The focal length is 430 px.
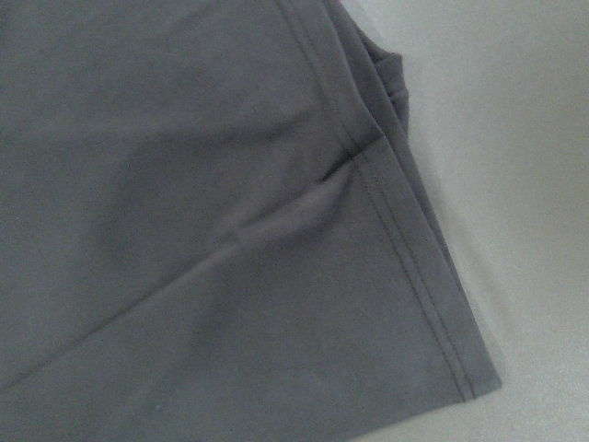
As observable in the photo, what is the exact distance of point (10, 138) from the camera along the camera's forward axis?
0.251 meters

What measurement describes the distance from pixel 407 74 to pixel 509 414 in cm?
18.7

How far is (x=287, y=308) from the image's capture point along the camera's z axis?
23.5 cm

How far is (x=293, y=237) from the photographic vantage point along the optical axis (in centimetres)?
23.3

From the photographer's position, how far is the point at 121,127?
242 millimetres

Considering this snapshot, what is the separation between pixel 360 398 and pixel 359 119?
0.151 meters

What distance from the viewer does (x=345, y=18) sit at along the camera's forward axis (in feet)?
0.737

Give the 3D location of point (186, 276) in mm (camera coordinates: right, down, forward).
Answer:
(-62, 32, 241)

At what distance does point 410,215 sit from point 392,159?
3.1cm

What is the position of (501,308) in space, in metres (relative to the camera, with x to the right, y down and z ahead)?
(0.107, 0.046, 0.222)

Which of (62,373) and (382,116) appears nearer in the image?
(382,116)

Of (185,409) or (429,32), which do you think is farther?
(185,409)

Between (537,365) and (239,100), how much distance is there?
211 millimetres

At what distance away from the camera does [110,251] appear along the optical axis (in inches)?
9.69

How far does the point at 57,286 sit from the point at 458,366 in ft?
0.759

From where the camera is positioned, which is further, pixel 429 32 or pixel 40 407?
pixel 40 407

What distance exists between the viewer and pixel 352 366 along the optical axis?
0.232 metres

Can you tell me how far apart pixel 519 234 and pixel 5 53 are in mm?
306

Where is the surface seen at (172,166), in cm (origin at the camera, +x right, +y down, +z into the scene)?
(-6.9, -3.0, 23.9)

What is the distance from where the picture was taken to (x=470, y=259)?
0.730ft

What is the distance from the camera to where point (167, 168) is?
240 mm
